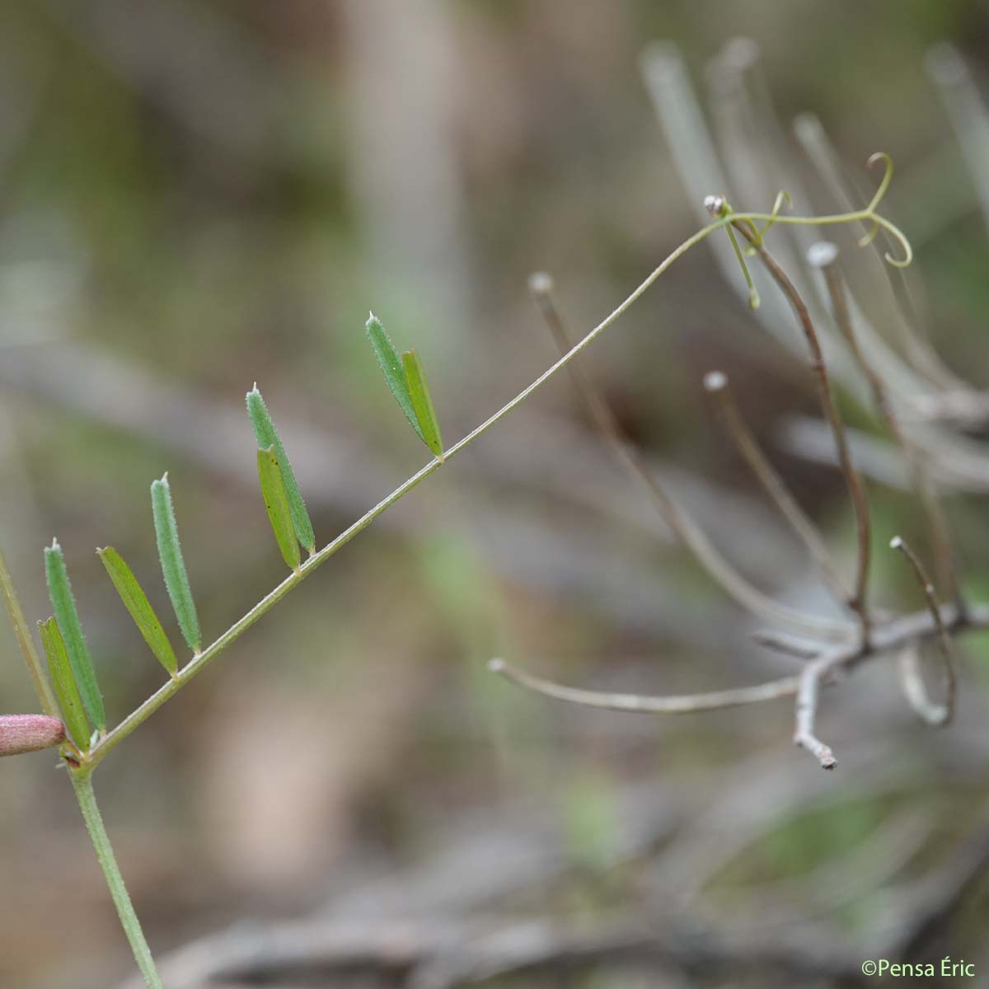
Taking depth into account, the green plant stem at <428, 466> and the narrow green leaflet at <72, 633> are 2.8 cm apart.
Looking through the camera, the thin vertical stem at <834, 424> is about 13.7 cm away.
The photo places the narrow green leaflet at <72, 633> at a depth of 11.7 cm.
